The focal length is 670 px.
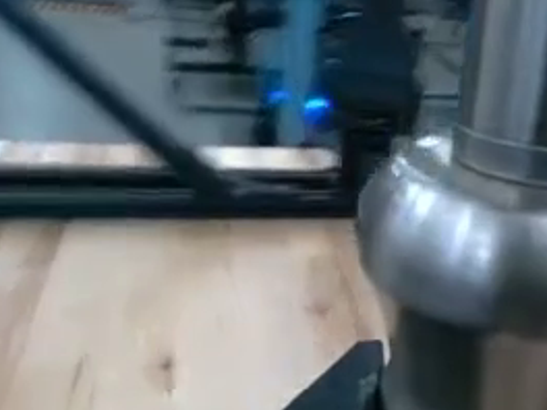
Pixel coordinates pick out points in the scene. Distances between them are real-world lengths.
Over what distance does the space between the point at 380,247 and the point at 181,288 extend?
521 mm

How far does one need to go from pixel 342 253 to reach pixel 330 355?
6.85 inches

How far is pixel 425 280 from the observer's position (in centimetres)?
6.8

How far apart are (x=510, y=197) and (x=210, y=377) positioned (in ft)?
1.40

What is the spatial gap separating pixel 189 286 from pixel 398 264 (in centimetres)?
52.7

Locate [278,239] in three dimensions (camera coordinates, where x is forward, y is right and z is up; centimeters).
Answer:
(67.4, 0.8, -3.4)

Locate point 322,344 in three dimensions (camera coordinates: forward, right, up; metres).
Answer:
(0.505, 0.037, -0.106)

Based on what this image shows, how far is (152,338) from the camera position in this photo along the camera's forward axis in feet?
1.69

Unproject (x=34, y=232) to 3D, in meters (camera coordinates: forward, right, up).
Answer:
(0.679, -0.214, -0.028)

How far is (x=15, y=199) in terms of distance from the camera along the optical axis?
67.3 centimetres

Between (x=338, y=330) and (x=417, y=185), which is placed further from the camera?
(x=338, y=330)

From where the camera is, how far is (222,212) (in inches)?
27.18

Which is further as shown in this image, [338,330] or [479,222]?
[338,330]

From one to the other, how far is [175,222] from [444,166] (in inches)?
25.09

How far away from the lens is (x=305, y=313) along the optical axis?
0.55 meters

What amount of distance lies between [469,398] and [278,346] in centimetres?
44.3

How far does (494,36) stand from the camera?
0.07 metres

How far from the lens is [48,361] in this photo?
0.49 metres

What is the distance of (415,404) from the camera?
7.4 centimetres

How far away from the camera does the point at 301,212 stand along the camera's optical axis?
2.290 feet
